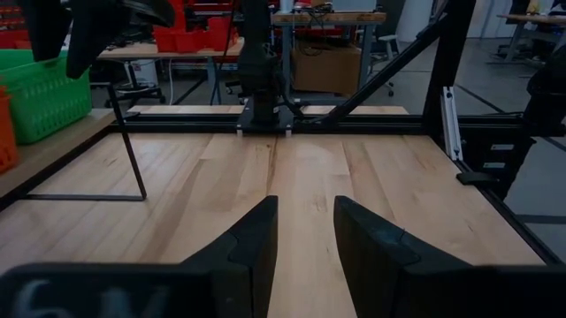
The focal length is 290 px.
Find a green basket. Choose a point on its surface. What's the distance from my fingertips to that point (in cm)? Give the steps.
Where the fingertips would meet: at (311, 212), depth ≈ 11.0 cm
Green basket: at (49, 97), depth ≈ 26.7 cm
Ahead = object depth - fingertip depth = 26.7 - 11.0 = 15.7 cm
Right of the fingertips ≈ -23.2 cm
Down from the fingertips ≈ -8.0 cm
Distance = sqrt(ahead^2 + right^2 + down^2) = sqrt(15.7^2 + (-23.2)^2 + (-8.0)^2) = 29.1 cm
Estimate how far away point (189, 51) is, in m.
2.046
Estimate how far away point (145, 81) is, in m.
3.589
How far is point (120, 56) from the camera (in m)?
2.080
